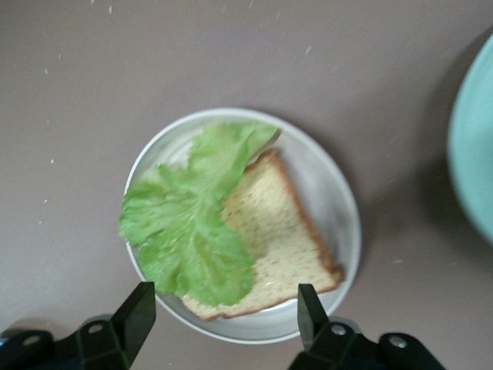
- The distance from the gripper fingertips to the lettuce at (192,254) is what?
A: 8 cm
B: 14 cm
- A
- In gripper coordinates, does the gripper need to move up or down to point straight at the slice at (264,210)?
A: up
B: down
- A
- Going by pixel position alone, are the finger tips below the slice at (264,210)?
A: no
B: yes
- B
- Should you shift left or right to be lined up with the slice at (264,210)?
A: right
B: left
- A
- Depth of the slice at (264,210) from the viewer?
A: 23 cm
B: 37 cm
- A
